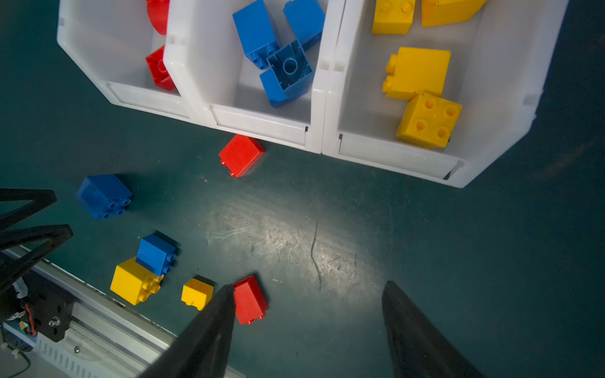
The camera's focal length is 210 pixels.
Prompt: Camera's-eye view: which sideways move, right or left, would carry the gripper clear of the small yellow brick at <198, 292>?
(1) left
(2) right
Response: 2

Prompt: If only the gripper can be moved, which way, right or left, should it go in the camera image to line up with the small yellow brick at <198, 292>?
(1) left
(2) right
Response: 1

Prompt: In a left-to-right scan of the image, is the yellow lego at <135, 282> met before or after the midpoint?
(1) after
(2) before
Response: 2

